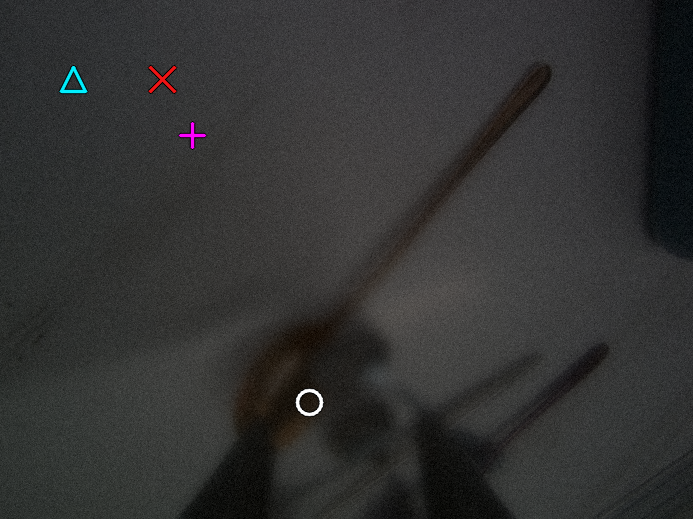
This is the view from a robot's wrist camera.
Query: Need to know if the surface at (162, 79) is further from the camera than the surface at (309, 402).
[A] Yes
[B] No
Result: [B] No
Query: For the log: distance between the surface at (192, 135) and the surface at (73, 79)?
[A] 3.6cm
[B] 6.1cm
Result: [A] 3.6cm
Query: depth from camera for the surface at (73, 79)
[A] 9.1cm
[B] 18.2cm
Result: [A] 9.1cm
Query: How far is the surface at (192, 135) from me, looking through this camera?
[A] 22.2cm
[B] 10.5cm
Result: [B] 10.5cm
